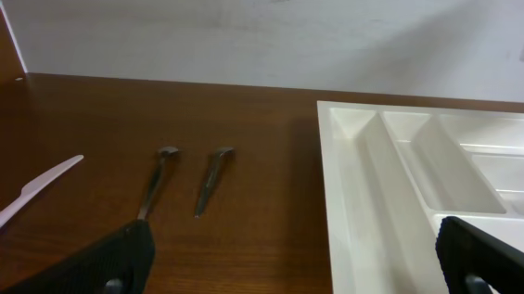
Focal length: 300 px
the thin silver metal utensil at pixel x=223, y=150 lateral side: left
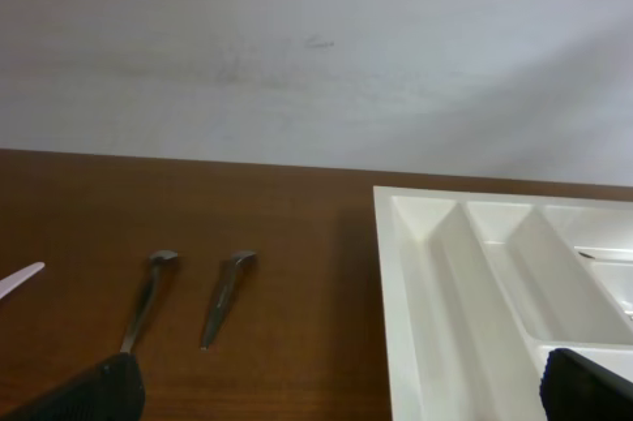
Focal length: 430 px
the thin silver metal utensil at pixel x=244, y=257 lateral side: left
